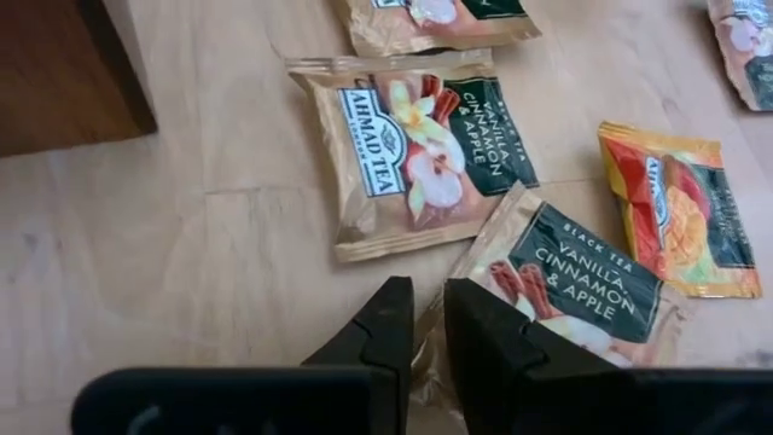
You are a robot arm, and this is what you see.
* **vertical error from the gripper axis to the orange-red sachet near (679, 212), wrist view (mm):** up by 9
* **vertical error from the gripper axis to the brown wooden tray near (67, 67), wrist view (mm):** up by 57
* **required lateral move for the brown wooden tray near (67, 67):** left
